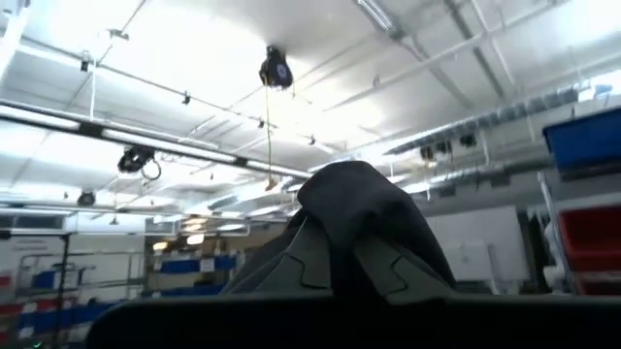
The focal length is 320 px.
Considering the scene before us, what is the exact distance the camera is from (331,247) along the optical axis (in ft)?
0.269

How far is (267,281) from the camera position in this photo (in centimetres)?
6.3

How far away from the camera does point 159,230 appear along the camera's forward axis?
3.845 meters

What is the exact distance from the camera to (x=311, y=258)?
73 millimetres

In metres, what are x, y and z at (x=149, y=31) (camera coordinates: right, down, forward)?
(-0.922, -0.828, 1.760)

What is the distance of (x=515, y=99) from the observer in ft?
8.624

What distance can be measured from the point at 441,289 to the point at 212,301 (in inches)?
1.71

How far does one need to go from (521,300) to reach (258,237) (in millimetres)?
4035

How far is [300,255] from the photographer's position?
0.076 meters

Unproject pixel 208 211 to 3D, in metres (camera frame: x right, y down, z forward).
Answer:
(-1.329, 0.431, 3.979)

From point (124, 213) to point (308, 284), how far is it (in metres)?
4.469

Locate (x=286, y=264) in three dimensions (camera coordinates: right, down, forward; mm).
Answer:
(-6, 20, 71)

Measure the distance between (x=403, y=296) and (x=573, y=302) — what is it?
0.026 m

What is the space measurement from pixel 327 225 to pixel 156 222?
168.86 inches

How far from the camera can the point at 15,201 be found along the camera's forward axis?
3.555 metres

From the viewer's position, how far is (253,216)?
4056 mm

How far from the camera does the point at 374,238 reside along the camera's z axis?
8.5 centimetres
